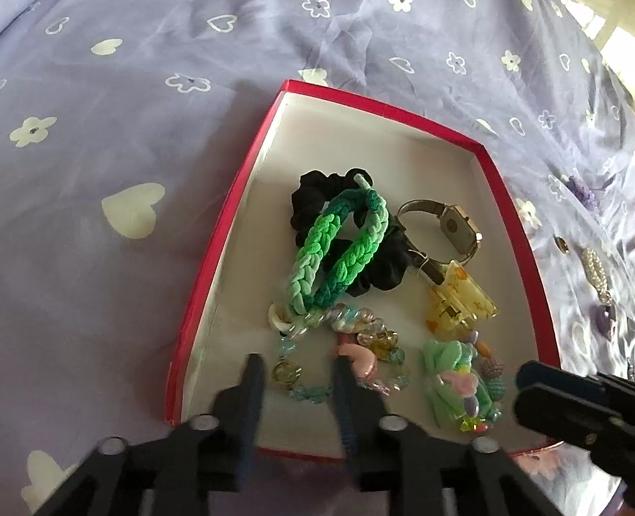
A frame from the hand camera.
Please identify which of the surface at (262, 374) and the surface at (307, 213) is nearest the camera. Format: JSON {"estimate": "surface at (262, 374)"}
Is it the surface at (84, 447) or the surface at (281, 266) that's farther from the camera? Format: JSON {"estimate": "surface at (281, 266)"}
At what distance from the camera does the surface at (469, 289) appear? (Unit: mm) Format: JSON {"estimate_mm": 162}
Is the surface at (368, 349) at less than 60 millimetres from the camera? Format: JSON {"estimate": false}
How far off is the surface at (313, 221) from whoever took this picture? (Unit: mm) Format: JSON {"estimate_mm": 171}
